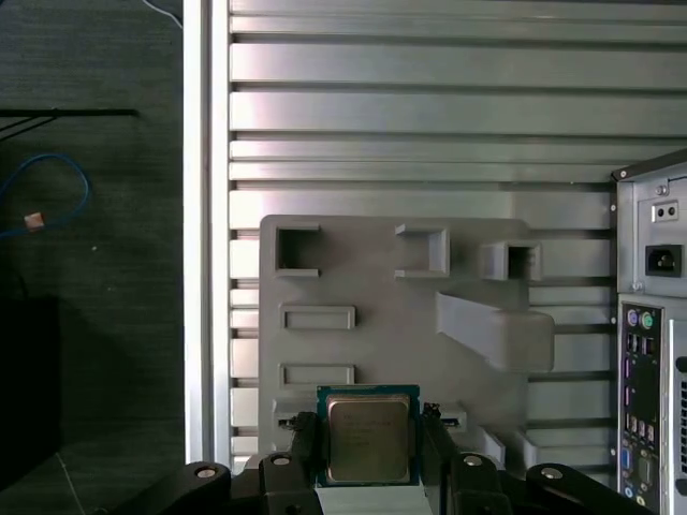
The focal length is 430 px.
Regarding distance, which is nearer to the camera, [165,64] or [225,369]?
[225,369]

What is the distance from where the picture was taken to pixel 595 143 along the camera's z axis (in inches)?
14.00

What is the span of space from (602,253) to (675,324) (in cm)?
8.4

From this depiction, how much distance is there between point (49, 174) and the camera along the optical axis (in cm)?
118.1

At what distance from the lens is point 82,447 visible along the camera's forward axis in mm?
1174

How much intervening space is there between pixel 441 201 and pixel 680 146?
0.691 ft

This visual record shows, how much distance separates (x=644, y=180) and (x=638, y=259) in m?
0.062

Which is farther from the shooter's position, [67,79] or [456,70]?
[67,79]

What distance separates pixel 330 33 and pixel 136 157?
1.015 metres

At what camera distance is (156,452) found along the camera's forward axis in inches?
46.54

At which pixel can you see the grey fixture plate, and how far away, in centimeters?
(376,281), 34.1 centimeters

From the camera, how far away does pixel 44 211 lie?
1.178 metres

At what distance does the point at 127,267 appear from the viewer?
1181mm

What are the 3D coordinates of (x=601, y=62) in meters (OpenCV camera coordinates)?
(0.218, -0.169, 0.353)

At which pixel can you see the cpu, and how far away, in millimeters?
[367,436], 151 millimeters

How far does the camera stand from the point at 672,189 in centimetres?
30.9

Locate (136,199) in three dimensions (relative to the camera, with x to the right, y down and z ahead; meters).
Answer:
(-0.573, -0.180, 1.183)

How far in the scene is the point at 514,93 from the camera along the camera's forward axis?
0.351 metres

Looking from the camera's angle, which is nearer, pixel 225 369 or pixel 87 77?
pixel 225 369
